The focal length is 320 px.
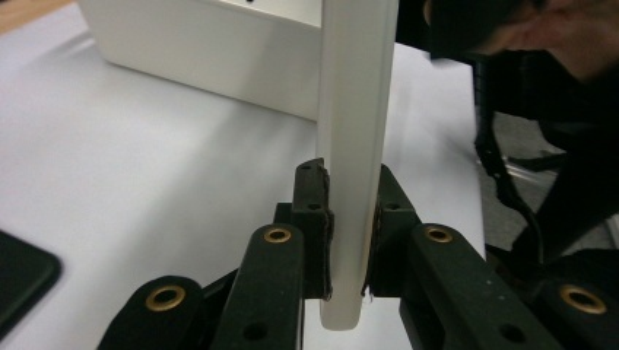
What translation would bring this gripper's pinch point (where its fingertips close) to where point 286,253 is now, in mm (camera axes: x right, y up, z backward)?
(-14, -9, 46)

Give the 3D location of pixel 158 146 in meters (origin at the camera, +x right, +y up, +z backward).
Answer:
(-0.125, 0.024, -0.260)

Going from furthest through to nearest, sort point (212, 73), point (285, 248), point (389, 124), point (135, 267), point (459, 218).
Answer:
1. point (389, 124)
2. point (212, 73)
3. point (459, 218)
4. point (135, 267)
5. point (285, 248)

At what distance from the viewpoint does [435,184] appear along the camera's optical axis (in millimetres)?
276

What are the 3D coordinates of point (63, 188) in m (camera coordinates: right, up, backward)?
(-0.174, -0.009, -0.223)

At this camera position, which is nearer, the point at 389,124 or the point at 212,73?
the point at 212,73

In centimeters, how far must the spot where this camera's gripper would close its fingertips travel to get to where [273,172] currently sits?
15.1

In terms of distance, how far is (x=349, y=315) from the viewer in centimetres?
9.2

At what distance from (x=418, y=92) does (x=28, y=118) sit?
377 millimetres

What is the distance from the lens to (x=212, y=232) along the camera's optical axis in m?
0.22

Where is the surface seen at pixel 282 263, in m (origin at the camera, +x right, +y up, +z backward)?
(-0.005, -0.018, -0.064)

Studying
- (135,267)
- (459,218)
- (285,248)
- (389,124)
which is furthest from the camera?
(389,124)

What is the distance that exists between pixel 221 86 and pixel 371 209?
258mm

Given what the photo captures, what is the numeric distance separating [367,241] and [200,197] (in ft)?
0.59

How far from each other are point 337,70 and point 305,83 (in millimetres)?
217

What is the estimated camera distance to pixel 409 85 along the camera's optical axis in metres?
0.38

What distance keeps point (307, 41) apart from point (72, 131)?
0.20 m

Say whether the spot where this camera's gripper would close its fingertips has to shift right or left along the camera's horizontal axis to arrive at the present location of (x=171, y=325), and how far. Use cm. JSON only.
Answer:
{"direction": "left", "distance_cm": 3.2}

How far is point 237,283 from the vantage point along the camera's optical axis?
58 mm

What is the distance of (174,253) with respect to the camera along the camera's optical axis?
0.20 meters

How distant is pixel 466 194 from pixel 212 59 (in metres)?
0.25

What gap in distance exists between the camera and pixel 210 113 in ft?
0.97

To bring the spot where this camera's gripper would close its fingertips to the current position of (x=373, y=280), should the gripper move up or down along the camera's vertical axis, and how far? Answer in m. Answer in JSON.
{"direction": "down", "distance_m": 0.020}

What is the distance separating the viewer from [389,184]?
9.4 cm

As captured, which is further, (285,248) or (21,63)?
(21,63)

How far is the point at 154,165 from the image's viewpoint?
0.811 ft
